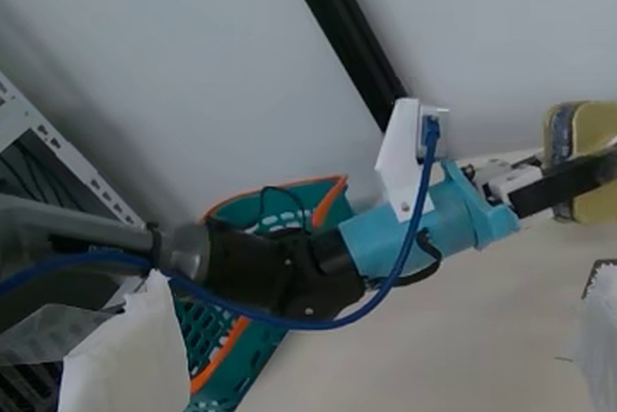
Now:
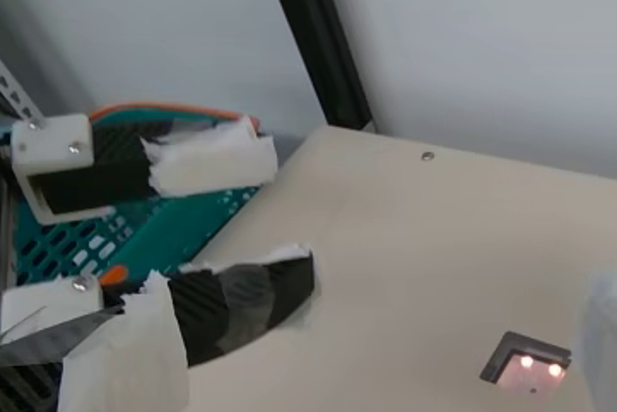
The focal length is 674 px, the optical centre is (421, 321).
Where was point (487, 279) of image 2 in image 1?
[569, 229]
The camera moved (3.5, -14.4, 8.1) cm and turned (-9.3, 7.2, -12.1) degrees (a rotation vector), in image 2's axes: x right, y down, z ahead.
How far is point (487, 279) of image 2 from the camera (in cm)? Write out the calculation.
In image 1: (569, 229)
Lens distortion: small
Without the rotation = (569, 229) rotated by (9.3, -7.2, 12.1) degrees = (514, 143)
Shift in y = 143 − 279 = -136 px
Pixels from centre = 143 − 321 = -178 px
Depth = (focal length × move down − pixels from centre × move ahead) / shift = (674 × (-14.4) − (-178) × 8.1) / (-136) = (-9705.6 − (-1441.8)) / (-136) = -8263.8 / (-136) = 60.8 cm
